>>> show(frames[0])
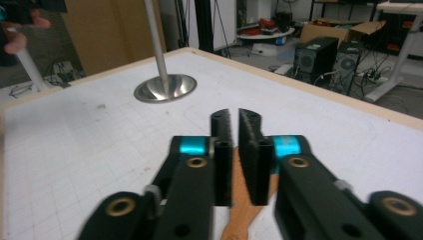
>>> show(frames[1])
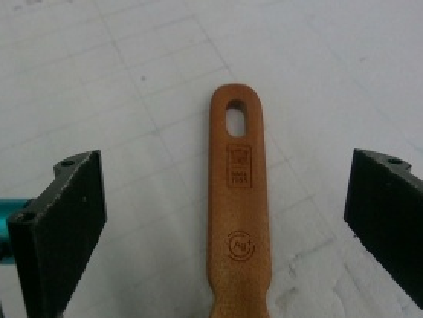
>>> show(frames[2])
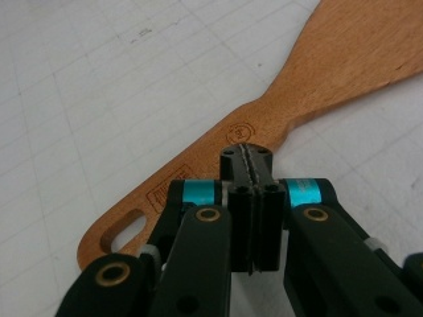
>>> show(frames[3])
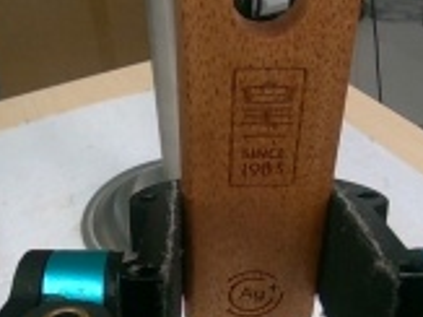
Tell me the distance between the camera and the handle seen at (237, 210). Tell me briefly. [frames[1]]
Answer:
Roughly 0.13 meters.
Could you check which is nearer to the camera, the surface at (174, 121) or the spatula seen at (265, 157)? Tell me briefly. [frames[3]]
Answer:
Looks like the spatula seen at (265, 157).
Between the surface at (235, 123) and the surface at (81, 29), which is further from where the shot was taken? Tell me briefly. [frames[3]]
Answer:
The surface at (81, 29) is the farther one.
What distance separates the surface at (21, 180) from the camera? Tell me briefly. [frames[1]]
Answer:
Somewhere near 0.14 meters.
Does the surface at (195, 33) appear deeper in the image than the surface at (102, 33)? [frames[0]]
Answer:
yes
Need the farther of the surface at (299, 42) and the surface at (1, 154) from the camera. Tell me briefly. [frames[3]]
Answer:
The surface at (1, 154) is deeper.
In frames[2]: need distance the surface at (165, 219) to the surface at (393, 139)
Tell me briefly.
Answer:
0.09 meters or so.
